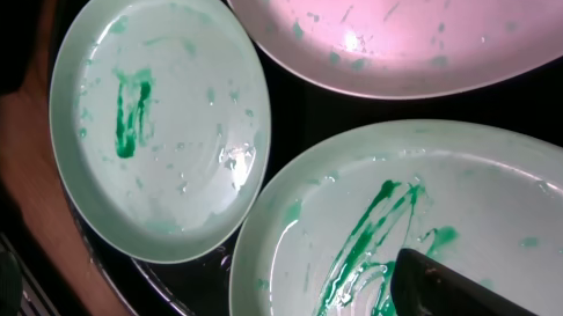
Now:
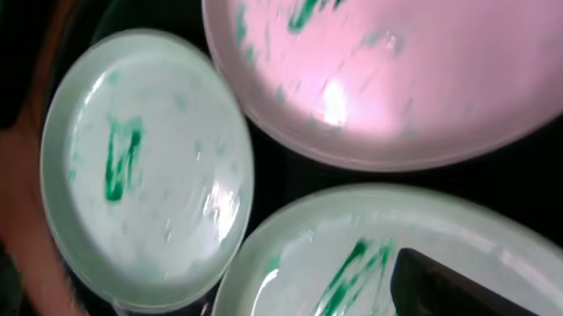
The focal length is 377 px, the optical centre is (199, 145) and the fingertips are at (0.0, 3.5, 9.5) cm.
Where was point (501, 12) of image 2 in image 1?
out of view
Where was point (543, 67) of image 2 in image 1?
out of view
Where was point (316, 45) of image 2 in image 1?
out of view
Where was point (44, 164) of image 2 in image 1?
[53, 124]
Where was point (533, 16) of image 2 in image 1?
out of view
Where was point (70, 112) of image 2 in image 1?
[75, 68]
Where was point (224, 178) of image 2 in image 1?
[239, 124]
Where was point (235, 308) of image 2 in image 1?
[255, 258]
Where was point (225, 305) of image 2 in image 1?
[244, 255]
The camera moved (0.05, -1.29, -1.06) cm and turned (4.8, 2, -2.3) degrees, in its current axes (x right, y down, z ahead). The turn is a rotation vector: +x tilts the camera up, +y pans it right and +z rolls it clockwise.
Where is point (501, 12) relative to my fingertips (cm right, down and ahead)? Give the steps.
Same point in image 1: out of view, so can't triangulate
Estimated depth ≈ 15.1 cm
Right of the camera = (x - centre x) * depth / focal length = (501 - 199) * 15.1 / 377 = 12.1 cm
Down from the camera = (y - centre y) * depth / focal length = (12 - 145) * 15.1 / 377 = -5.3 cm
From the fingertips = (right, down, depth) - fingertips = (12.1, -5.3, 15.1) - (0.0, 3.5, 9.5) = (12.1, -8.8, 5.6) cm
Would the fingertips close on that exact spot? no
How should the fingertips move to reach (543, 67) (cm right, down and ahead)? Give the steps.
Same point in image 1: out of view, so can't triangulate
Estimated depth ≈ 14.0 cm
Right of the camera ≈ 13.0 cm
Down from the camera ≈ -2.9 cm
From the fingertips = (right, down, depth) - fingertips = (13.0, -2.9, 14.0) - (0.0, 3.5, 9.5) = (13.0, -6.4, 4.5) cm
Would the fingertips close on that exact spot? no
